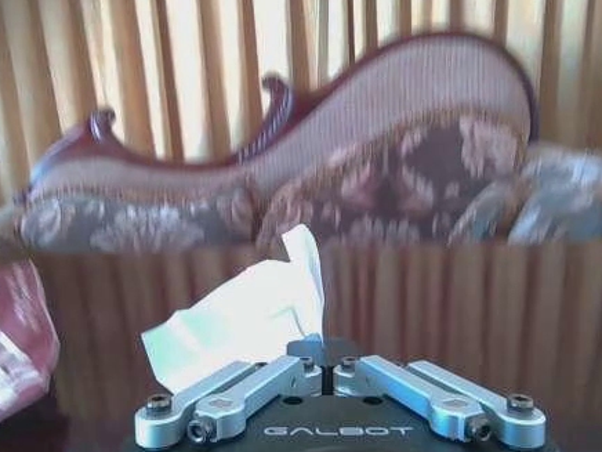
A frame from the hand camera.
What's the depth to the point at (x=21, y=429)? 0.30 metres
Which is farther from the spot the photo was taken from, the point at (x=322, y=192) or the point at (x=485, y=318)? the point at (x=322, y=192)
Could you check if the point at (x=203, y=13) is closer to the camera than 1 metre? Yes or no? no
Give me the depth of the point at (x=337, y=108). 1.68 metres
